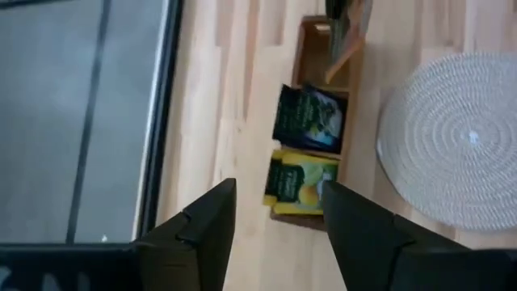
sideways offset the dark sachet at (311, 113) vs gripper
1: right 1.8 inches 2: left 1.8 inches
1
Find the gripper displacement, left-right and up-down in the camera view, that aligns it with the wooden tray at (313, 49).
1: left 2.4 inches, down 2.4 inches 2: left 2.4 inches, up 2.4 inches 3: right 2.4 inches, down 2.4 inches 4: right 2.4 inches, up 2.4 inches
4
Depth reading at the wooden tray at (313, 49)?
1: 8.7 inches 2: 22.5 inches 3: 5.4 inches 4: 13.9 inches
4
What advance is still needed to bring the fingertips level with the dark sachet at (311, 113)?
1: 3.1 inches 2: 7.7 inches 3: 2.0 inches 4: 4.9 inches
2
